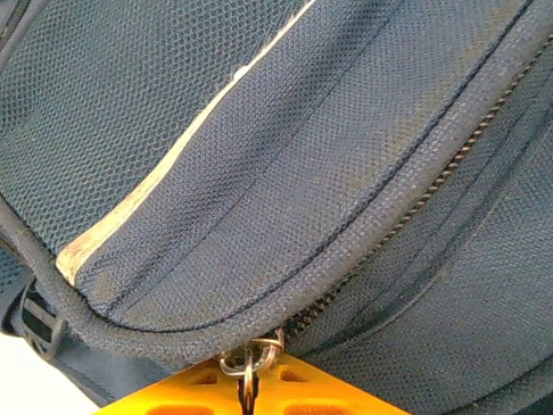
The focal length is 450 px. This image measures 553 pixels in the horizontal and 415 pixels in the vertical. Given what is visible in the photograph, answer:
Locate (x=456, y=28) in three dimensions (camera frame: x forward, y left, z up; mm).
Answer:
(86, -34, 33)

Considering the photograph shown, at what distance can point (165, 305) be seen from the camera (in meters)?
0.081

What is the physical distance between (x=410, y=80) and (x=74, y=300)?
0.257 ft

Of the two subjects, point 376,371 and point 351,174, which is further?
point 376,371

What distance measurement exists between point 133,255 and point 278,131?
38 mm

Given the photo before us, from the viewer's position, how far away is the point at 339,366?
0.108m

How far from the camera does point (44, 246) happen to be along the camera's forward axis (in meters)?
0.096

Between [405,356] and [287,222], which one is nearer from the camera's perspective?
[287,222]

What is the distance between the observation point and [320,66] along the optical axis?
91 mm

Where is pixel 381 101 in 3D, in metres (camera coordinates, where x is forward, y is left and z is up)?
(0.086, -0.020, 0.020)

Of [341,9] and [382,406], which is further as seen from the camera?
[341,9]

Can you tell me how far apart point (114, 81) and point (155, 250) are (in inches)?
1.71

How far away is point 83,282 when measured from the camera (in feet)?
0.289

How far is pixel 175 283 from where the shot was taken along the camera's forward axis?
0.274 ft

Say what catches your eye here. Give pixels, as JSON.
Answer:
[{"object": "zip", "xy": [422, 198]}, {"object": "small metal zipper-pull ring", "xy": [249, 359]}]

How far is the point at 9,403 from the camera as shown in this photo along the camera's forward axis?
0.739ft

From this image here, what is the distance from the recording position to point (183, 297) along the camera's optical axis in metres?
0.081
